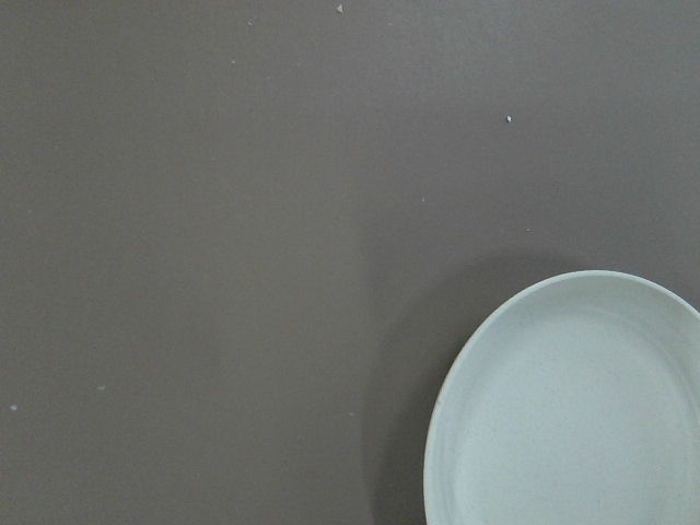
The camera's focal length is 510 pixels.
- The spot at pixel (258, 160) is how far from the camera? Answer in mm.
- approx. 259 millimetres
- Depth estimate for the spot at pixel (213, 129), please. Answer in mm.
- approx. 256 millimetres
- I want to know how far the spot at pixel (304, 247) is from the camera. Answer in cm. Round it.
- approx. 26 centimetres
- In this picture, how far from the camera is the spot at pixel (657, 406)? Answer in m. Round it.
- approx. 0.29 metres
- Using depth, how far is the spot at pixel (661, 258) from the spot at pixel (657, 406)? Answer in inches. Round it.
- approx. 3 inches
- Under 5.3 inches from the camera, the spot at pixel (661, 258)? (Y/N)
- N
